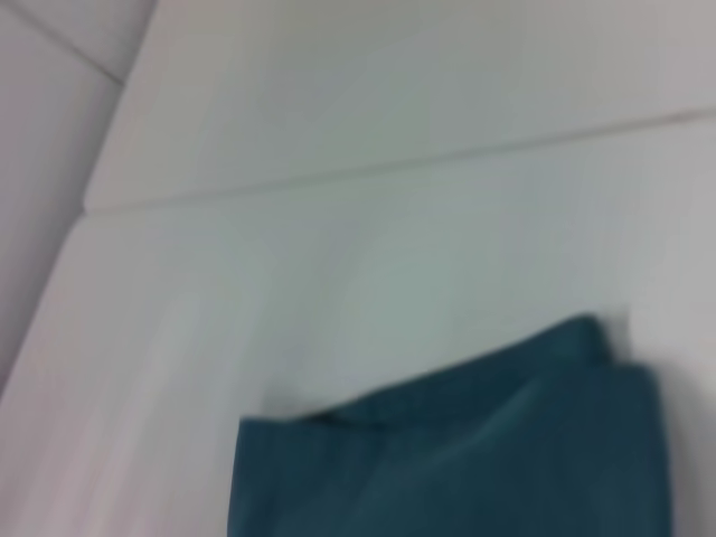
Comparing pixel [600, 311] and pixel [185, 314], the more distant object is pixel [185, 314].
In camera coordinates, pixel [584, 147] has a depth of 413 mm.
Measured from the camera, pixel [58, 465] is 664 mm away.
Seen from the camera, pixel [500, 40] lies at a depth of 494 mm.
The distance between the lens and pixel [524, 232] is 418 mm.
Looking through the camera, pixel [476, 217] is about 447 mm away.
